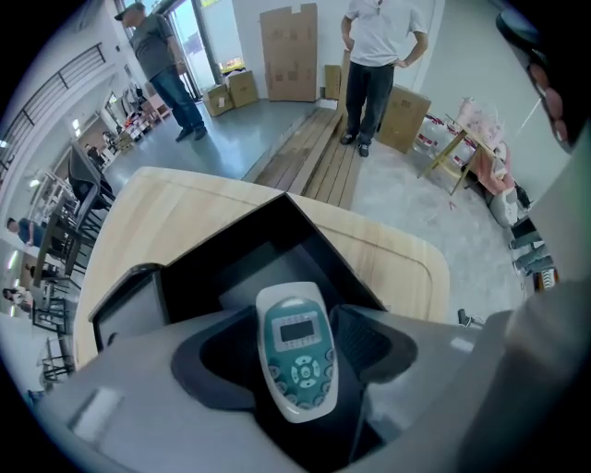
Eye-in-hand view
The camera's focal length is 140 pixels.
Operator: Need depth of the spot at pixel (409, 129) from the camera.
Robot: 105.4cm from the camera.
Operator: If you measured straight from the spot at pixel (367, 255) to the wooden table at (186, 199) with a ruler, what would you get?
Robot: Somewhere around 26.7cm.
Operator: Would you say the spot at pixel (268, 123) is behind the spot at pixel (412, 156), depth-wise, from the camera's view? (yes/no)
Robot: No
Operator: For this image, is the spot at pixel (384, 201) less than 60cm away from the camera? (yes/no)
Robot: No
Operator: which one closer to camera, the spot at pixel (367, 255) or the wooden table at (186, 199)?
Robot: Going with the spot at pixel (367, 255).
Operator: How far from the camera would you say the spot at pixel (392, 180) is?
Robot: About 111.4cm from the camera.
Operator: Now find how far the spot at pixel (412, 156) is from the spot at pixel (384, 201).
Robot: I get 105.2cm.
